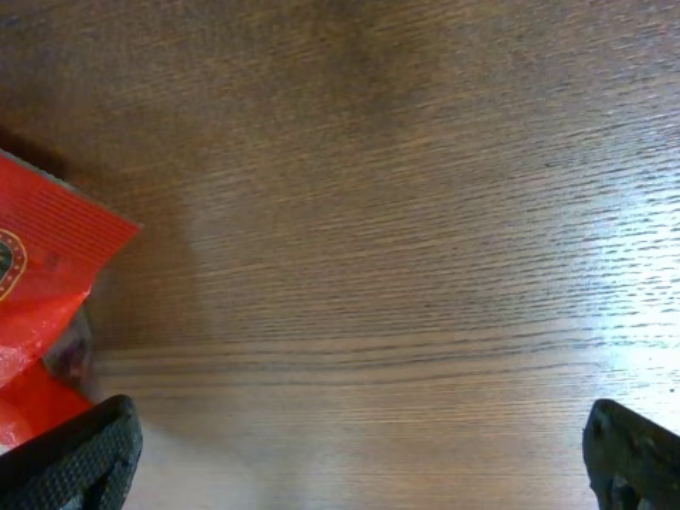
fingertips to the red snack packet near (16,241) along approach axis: 0.069 m
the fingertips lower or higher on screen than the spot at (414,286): Lower
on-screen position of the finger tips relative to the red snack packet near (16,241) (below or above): Below
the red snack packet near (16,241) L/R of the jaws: Left
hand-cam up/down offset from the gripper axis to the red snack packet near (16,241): 0.011 m up
